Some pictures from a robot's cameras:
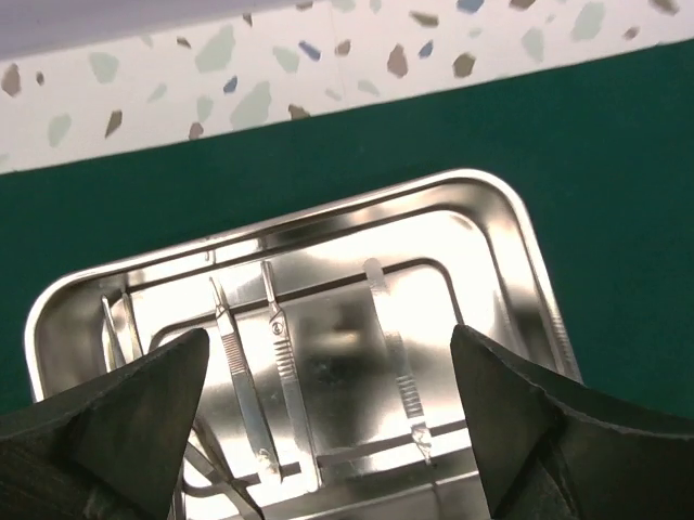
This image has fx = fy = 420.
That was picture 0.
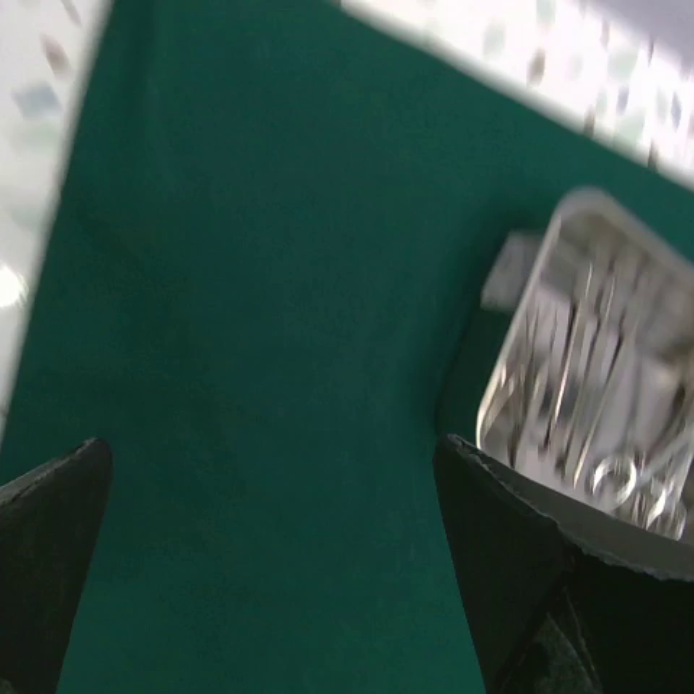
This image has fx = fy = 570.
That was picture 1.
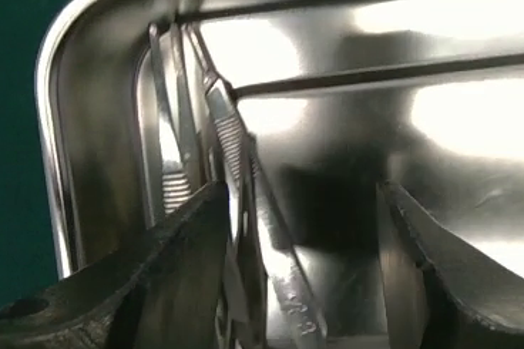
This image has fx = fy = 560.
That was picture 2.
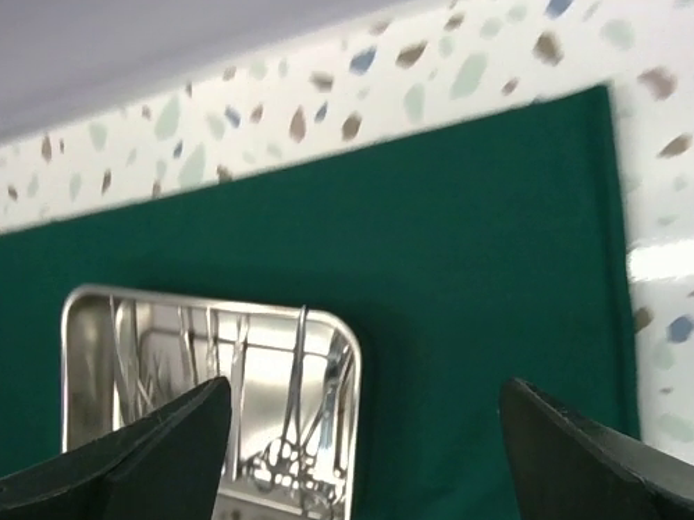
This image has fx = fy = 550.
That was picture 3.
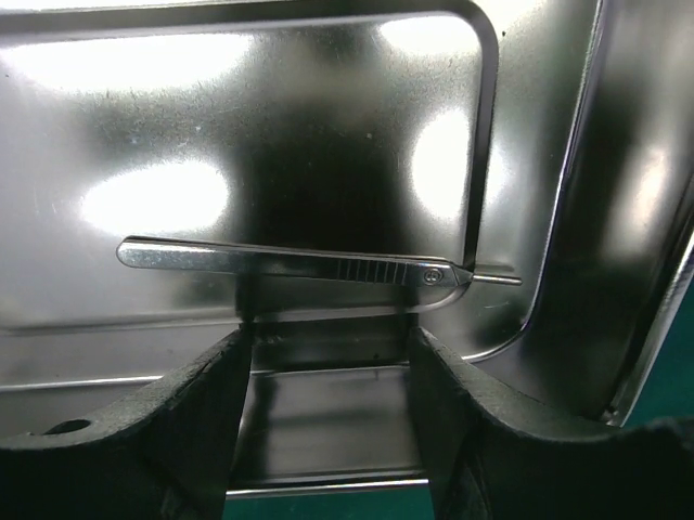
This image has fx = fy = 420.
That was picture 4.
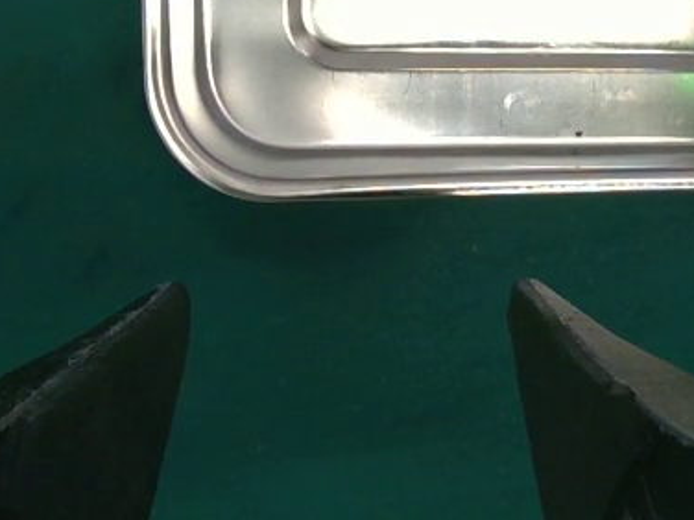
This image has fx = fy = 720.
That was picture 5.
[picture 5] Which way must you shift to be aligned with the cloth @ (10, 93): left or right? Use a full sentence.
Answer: Relative to the end effector, the cloth @ (10, 93) falls on the left.
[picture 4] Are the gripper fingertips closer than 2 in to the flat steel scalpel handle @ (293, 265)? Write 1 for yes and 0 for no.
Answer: 1
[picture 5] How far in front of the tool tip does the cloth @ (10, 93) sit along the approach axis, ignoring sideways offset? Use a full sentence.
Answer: The cloth @ (10, 93) lies ahead of the gripper tips, along the gripper axis, by 2.9 in.
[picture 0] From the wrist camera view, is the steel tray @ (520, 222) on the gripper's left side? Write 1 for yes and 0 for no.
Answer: 0
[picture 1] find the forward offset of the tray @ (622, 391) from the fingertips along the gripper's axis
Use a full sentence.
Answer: The axial distance from the jaws to the tray @ (622, 391) is 5.8 in.
